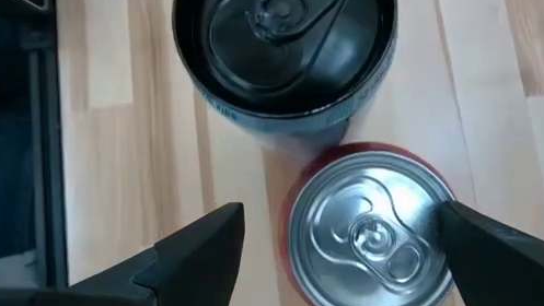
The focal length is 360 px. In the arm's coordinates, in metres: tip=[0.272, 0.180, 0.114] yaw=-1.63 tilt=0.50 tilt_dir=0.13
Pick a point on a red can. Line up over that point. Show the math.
Red can: at (370, 237)
Going straight down, the gripper lands at: (345, 218)
Offset right in the picture ≈ 0.008 m
Offset up in the picture ≈ -0.006 m
Picture right, in the arm's axes = (cos(yaw), sin(yaw)) = (cos(-1.63), sin(-1.63)) = (-0.059, -0.998)
Picture up, in the arm's axes = (-sin(yaw), cos(yaw)) = (0.998, -0.059)
Move = offset right × picture right + offset up × picture up = 0.008 × (-0.059, -0.998) + (-0.006) × (0.998, -0.059) = (-0.006, -0.008) m
New position = tip + move = (0.272, 0.180) + (-0.006, -0.008) = (0.266, 0.172) m
Distance to move = √((-0.006)² + (-0.008)²) = 0.010 m
Already lined up (within 0.02 m)? 0.010 < 0.02, so yes
